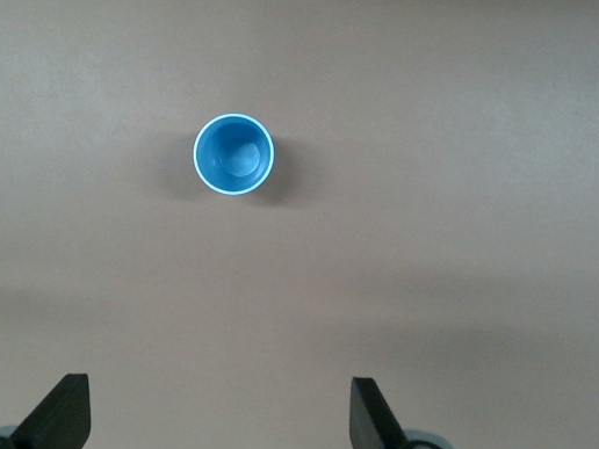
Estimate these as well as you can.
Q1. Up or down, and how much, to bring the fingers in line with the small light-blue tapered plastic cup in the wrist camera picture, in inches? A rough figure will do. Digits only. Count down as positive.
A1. -4

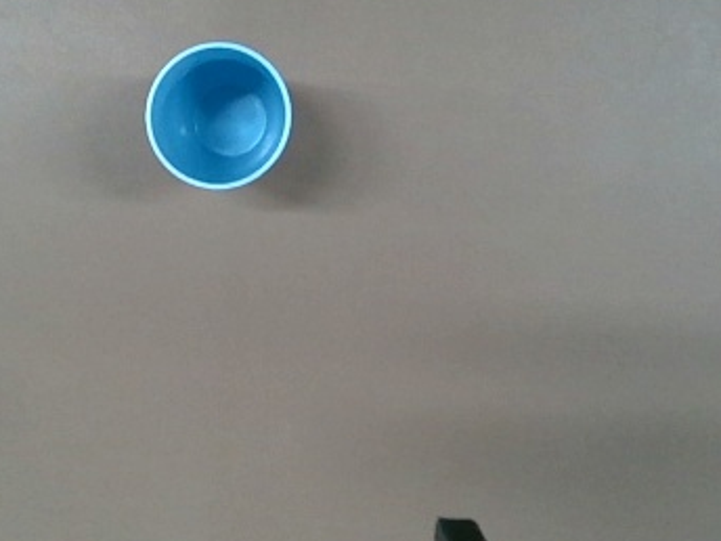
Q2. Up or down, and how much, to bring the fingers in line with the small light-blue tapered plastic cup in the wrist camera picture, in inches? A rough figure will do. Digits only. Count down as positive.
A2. -4

